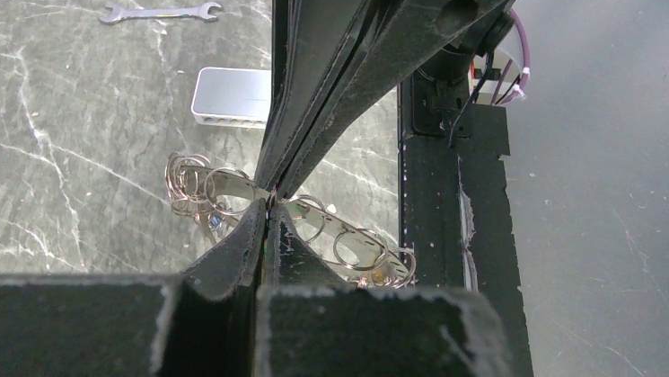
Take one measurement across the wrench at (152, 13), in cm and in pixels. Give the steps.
Real span ≈ 14.4 cm
Edge pixels: (109, 14), (208, 12)
Apparent span = √((208 - 109)² + (14 - 12)²) = 99 px
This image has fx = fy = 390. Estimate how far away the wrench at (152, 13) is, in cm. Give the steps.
Depth = focal length × real span / apparent span = 390 × 14.4 / 99 = 56.7 cm
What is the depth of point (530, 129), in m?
0.460
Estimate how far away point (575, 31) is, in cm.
52.2
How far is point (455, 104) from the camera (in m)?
0.464
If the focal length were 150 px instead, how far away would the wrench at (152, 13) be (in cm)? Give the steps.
Depth = focal length × real span / apparent span = 150 × 14.4 / 99 = 21.8 cm
